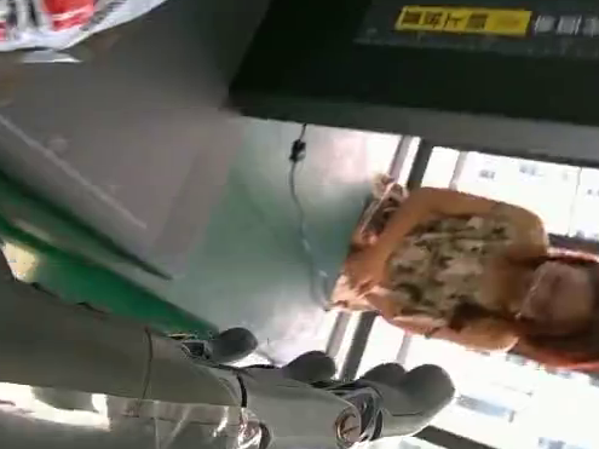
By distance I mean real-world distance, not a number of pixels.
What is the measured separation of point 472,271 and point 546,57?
29.84 inches

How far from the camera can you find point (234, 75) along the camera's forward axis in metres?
0.396

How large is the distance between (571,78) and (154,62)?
25.3 cm

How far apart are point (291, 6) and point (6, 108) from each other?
9.47 inches

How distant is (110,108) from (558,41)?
10.85 inches

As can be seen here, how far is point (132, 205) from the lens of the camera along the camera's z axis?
0.332 meters

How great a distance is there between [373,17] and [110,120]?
8.01 inches

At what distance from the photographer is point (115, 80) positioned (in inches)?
11.71

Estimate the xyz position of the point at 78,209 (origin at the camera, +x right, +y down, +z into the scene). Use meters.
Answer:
(-0.125, -0.008, 0.299)

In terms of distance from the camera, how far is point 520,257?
0.994 metres

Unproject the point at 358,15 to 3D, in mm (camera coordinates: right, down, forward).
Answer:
(44, -156, 389)

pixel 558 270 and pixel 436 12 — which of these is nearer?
pixel 436 12

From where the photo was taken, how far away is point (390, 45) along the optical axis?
1.203ft

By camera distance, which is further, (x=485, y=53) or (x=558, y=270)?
(x=558, y=270)

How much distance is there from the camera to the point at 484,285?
1.010m

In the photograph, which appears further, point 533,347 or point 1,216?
point 533,347

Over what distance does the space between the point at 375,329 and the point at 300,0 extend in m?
2.141

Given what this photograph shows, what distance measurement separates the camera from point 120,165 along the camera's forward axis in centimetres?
31.6

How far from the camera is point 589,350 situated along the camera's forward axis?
2.764 ft

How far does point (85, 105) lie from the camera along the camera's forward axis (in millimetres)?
284

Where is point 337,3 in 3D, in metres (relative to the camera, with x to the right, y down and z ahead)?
(0.029, -0.169, 0.400)
